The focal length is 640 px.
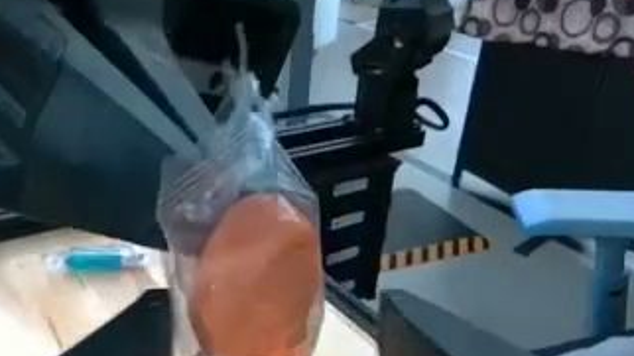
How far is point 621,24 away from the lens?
1.941 metres

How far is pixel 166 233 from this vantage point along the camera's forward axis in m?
0.089

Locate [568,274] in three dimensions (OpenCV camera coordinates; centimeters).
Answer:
(76.5, 30.2, 209.5)

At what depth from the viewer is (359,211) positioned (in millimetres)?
702

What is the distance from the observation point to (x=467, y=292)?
6.369 feet

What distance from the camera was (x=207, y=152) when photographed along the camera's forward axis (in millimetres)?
95

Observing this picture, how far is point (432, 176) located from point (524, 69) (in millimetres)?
609

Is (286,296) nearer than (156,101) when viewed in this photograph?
Yes

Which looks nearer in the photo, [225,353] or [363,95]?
[225,353]

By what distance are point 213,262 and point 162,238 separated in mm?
15

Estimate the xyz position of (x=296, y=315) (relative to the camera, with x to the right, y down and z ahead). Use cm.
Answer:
(-0.3, 1.9, 9.0)

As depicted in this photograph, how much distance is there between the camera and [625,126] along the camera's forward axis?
1982mm

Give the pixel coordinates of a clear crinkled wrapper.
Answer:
(253,288)

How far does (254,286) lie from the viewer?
0.087 metres

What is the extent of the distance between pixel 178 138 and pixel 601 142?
2147 mm

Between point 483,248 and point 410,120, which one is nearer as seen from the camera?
point 410,120

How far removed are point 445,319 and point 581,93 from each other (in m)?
2.161

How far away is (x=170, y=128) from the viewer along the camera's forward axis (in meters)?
0.100
